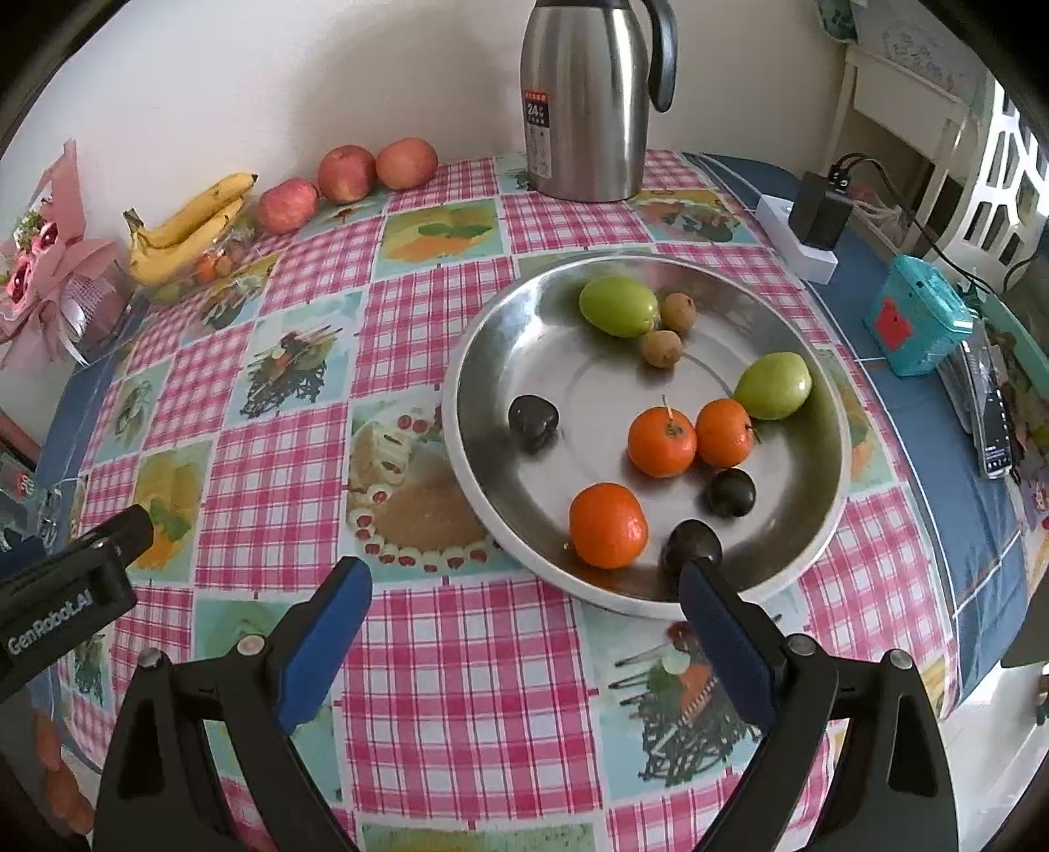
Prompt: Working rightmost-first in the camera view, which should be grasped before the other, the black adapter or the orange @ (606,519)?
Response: The black adapter

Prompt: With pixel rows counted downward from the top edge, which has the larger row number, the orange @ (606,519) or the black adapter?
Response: The orange

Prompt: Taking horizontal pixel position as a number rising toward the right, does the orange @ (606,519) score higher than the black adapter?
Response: No

